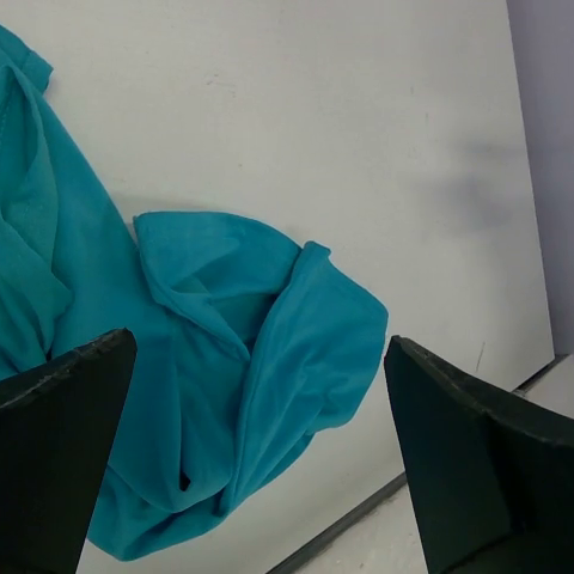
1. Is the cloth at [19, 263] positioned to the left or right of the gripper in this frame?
left
